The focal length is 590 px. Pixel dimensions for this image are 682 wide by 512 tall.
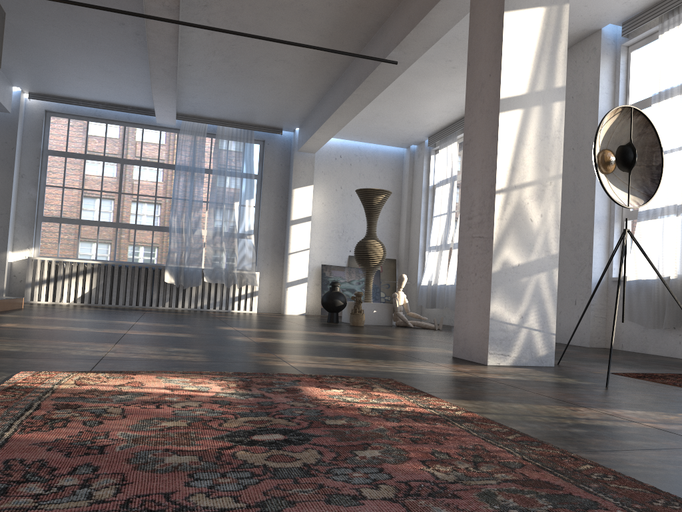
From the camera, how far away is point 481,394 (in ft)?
9.66

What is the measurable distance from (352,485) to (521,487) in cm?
42

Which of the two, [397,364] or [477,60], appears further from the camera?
[477,60]

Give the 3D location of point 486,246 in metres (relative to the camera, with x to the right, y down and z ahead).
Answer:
(0.92, -0.17, 4.52)

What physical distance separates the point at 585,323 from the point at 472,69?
3766 millimetres

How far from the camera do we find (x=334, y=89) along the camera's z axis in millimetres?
9861

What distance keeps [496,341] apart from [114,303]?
30.2ft

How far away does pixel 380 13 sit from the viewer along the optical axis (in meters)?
7.31

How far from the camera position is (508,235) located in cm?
447

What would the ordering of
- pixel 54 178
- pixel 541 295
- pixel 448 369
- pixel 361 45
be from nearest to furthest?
pixel 448 369 < pixel 541 295 < pixel 361 45 < pixel 54 178

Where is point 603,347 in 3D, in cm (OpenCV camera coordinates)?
(292, 97, 725)

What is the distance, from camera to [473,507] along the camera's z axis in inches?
50.4

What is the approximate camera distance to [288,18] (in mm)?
7575

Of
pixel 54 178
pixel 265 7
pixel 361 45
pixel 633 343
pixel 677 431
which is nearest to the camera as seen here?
pixel 677 431

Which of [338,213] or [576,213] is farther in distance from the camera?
[338,213]

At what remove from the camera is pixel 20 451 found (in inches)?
58.8

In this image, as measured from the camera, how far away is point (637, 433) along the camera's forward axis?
220 cm

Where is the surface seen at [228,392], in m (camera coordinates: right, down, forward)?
(-0.57, 0.51, 2.46)

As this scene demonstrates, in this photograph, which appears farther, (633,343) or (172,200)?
(172,200)

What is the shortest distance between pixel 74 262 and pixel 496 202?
9.48m

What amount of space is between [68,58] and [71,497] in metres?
9.90

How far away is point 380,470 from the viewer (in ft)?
4.96

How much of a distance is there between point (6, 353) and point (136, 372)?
1177 mm
